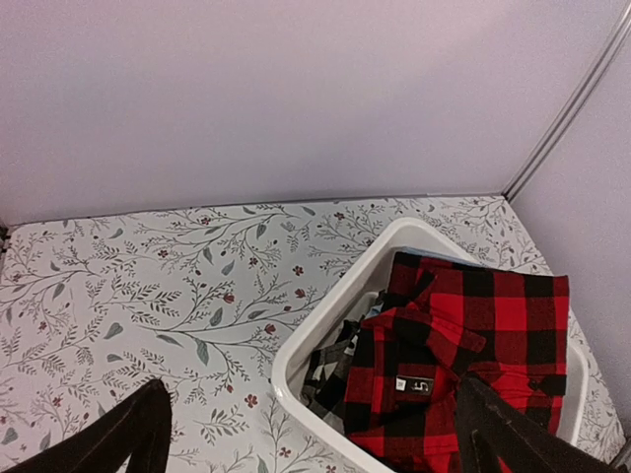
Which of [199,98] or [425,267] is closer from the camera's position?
[425,267]

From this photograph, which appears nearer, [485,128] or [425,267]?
[425,267]

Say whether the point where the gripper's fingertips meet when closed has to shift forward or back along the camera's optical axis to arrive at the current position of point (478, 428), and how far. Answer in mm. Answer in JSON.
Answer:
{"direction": "back", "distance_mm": 18}

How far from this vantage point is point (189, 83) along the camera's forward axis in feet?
1.272

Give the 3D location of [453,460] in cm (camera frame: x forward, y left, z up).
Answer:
(24.9, -13.3, -21.7)

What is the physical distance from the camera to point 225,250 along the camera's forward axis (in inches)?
20.25

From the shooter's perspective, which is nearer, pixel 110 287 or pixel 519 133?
pixel 110 287

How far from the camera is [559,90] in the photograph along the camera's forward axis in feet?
1.824

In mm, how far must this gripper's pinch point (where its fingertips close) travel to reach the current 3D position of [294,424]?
343

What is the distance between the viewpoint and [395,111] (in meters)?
0.518

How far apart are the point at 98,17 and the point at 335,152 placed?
1.364ft

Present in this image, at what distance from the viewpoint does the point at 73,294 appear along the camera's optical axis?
0.404m

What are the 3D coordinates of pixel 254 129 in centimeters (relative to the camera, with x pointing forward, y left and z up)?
(47.8, 8.5, 15.2)

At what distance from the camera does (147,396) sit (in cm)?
8.0

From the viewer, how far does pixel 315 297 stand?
49.9cm

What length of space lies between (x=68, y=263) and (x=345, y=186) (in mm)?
508

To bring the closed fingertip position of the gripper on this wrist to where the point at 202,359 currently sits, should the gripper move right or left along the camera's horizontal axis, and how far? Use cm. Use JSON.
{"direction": "left", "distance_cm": 14.4}

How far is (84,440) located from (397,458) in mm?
295

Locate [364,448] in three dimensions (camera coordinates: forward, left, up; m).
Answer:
(0.268, -0.049, -0.204)

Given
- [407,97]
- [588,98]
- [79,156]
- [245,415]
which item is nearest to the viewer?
[245,415]

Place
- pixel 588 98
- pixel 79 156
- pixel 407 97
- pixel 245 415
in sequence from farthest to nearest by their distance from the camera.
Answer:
pixel 588 98, pixel 407 97, pixel 79 156, pixel 245 415

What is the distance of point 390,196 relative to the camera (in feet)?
2.246

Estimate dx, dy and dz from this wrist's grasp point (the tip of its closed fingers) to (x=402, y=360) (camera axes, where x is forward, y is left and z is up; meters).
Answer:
(0.216, -0.089, -0.076)

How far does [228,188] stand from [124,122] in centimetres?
20.9

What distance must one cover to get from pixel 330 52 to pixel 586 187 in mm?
657

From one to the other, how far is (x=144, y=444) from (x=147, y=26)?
407 millimetres

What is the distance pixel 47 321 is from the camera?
367 millimetres
